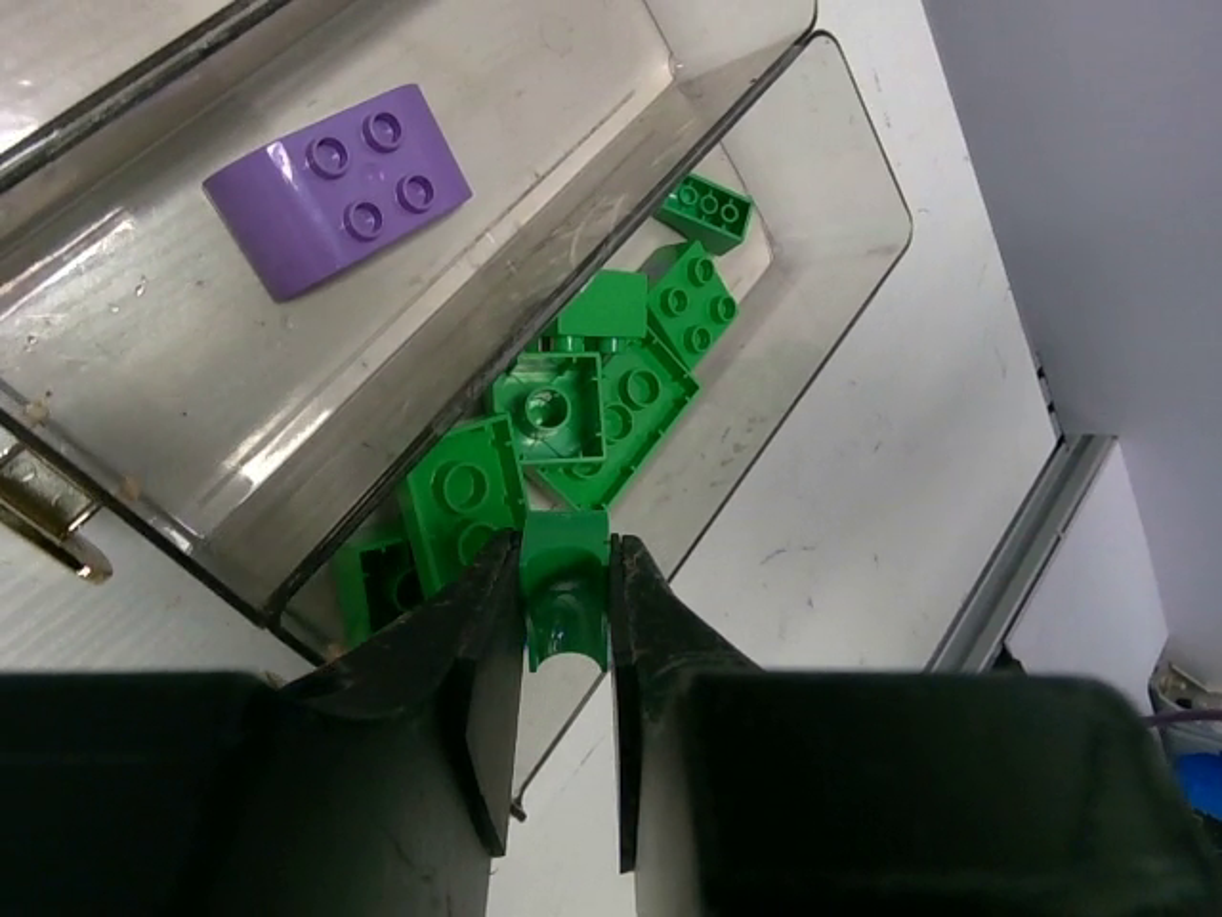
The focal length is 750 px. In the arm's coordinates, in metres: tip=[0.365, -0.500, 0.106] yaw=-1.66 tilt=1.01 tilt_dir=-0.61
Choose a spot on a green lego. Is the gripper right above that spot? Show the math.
Green lego: pixel (569, 616)
Spot straight below the gripper: (569, 550)
Offset right in the image ≈ -0.007 m
Offset up in the image ≈ -0.010 m
Image right, in the arm's axes = (cos(yaw), sin(yaw)) = (cos(-1.66), sin(-1.66)) = (-0.089, -0.996)
Image up, in the arm's axes = (-sin(yaw), cos(yaw)) = (0.996, -0.089)
Move = offset right × image right + offset up × image up = -0.007 × (-0.089, -0.996) + (-0.010) × (0.996, -0.089) = (-0.009, 0.008) m
Target = tip + move = (0.365, -0.500) + (-0.009, 0.008) = (0.356, -0.492) m
Distance to move = √((-0.009)² + 0.008²) = 0.012 m
Lined up (within 0.02 m)? 0.012 < 0.02, so yes
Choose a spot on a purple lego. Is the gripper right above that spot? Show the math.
Purple lego: pixel (346, 180)
Spot straight below the gripper: (569, 550)
Offset right in the image ≈ -0.022 m
Offset up in the image ≈ 0.084 m
Image right, in the arm's axes = (cos(yaw), sin(yaw)) = (cos(-1.66), sin(-1.66)) = (-0.089, -0.996)
Image up, in the arm's axes = (-sin(yaw), cos(yaw)) = (0.996, -0.089)
Move = offset right × image right + offset up × image up = -0.022 × (-0.089, -0.996) + 0.084 × (0.996, -0.089) = (0.086, 0.014) m
Target = tip + move = (0.365, -0.500) + (0.086, 0.014) = (0.451, -0.486) m
Distance to move = √(0.086² + 0.014²) = 0.087 m
Lined up (within 0.02 m)? 0.087 ≥ 0.02, so no
